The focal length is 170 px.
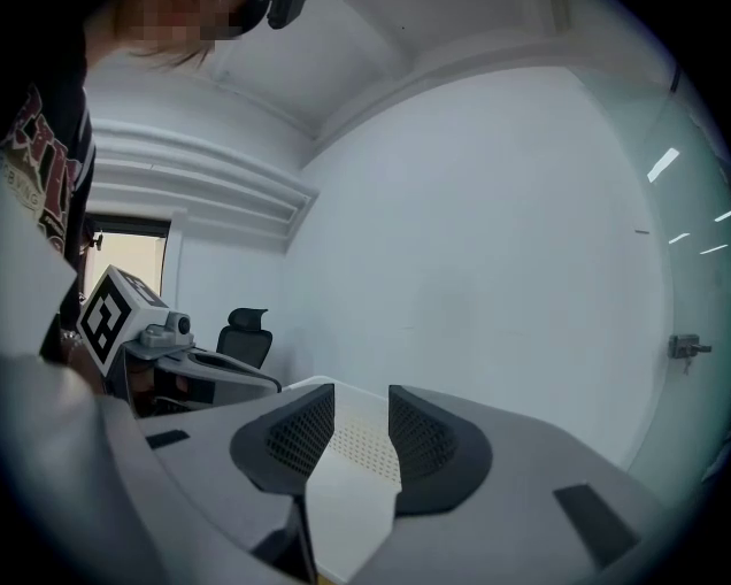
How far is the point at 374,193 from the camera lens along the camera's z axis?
942mm

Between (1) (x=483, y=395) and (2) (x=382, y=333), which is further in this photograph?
(2) (x=382, y=333)

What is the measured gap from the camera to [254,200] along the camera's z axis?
124.2 cm

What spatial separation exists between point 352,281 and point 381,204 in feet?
1.540

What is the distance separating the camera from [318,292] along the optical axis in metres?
1.207

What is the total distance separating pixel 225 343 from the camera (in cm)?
96.5

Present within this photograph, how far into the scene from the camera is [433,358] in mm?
709

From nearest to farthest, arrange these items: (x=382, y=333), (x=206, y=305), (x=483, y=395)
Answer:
1. (x=483, y=395)
2. (x=382, y=333)
3. (x=206, y=305)

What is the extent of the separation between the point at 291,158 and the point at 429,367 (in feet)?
6.998

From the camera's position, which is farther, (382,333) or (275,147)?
(275,147)

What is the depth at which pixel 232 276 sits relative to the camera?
119.5 centimetres

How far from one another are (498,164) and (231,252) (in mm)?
1773

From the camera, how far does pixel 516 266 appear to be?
1.736ft

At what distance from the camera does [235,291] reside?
1.212 meters

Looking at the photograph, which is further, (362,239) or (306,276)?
(306,276)

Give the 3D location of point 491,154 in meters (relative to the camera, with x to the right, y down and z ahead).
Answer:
(0.556, -0.614, 0.557)

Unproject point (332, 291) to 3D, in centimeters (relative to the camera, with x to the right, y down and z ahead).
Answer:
(-21.4, -0.7, 112.0)

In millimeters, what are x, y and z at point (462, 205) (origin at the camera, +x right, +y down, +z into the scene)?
(418, -378, 653)

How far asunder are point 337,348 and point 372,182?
1058mm

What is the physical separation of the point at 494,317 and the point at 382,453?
0.593 meters

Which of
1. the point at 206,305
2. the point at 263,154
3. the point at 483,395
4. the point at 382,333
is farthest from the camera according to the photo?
the point at 263,154

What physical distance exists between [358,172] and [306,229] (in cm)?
60.8

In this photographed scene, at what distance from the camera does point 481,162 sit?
1.934 feet
